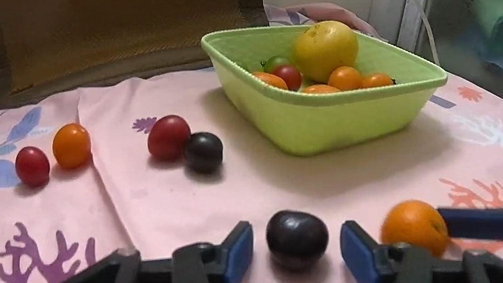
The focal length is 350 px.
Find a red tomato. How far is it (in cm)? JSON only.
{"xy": [166, 138], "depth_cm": 20.2}
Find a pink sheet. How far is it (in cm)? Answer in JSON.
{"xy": [428, 162], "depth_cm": 24.3}
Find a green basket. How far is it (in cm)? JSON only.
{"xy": [302, 124], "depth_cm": 20.9}
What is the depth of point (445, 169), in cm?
23.7
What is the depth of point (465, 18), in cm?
53.1
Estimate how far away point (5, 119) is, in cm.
23.2
